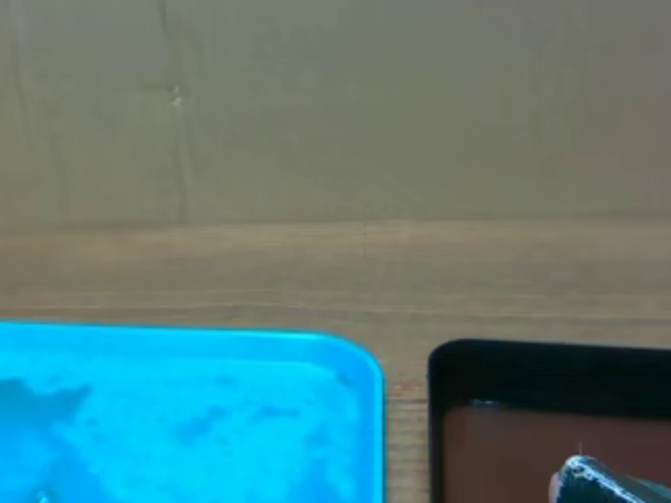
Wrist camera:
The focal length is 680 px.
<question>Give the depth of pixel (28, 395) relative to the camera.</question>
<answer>Approximately 0.401 m.</answer>
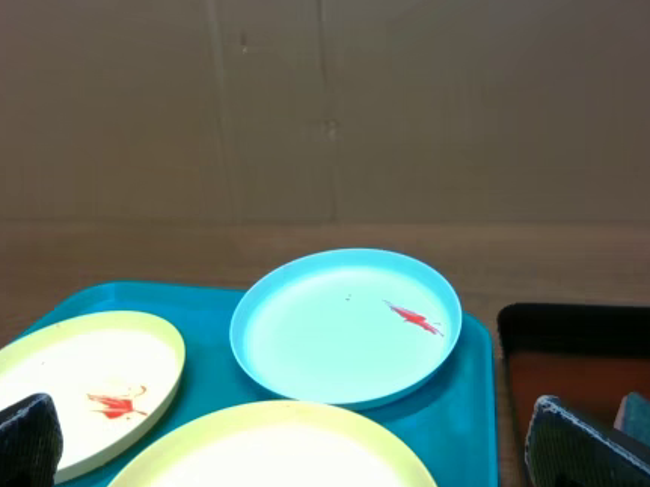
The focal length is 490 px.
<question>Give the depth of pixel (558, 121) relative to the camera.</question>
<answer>Approximately 0.548 m.</answer>
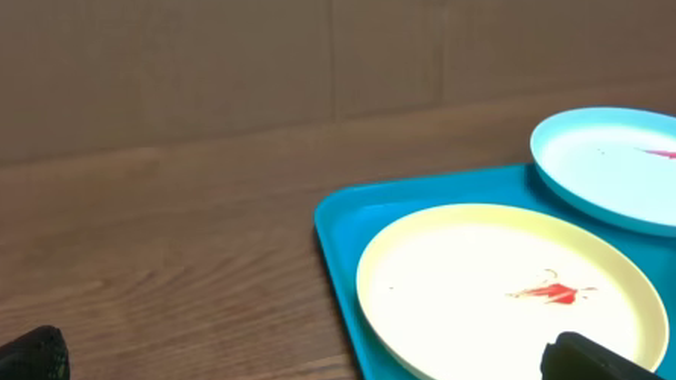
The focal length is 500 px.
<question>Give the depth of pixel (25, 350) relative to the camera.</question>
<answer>Approximately 0.079 m.</answer>
